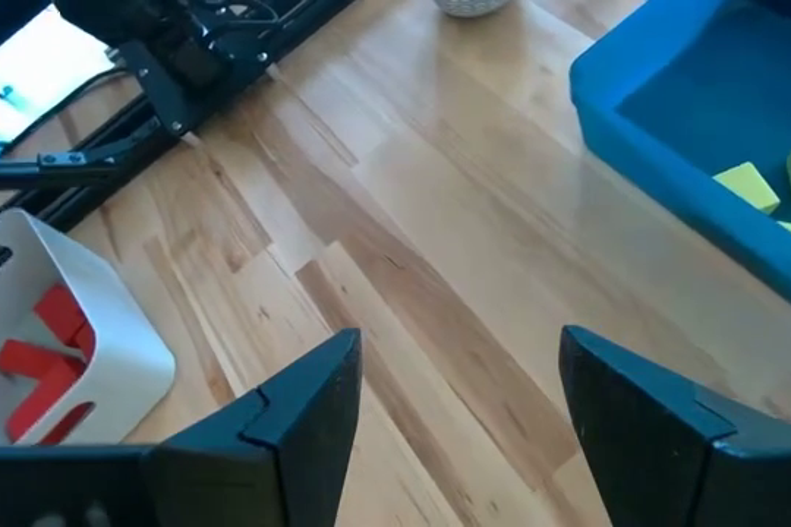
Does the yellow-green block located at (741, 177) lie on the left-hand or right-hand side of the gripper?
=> It's right for the yellow-green block located at (741, 177).
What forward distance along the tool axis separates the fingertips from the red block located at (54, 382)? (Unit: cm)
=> Around 21.1cm to go.
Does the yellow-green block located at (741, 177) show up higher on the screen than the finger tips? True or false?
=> True.
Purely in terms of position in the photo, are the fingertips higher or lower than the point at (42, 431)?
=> The fingertips are higher in the photo.
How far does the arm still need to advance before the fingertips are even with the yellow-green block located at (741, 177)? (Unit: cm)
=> Looks like 18.6cm.
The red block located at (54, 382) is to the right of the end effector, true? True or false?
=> false
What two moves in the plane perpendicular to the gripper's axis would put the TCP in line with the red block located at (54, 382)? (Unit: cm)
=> You'd move 29.3cm to the left and 15.7cm down.
